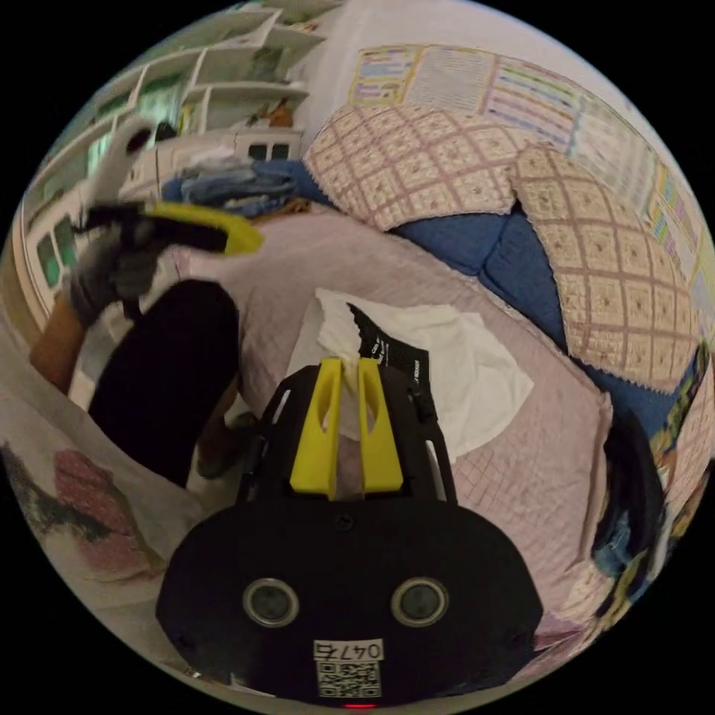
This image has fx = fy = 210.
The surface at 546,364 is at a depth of 16.9 in.
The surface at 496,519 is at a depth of 8.2 in.
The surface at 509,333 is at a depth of 18.5 in.
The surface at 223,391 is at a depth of 13.0 in.
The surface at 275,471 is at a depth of 2.4 in.
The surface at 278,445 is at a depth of 2.7 in.
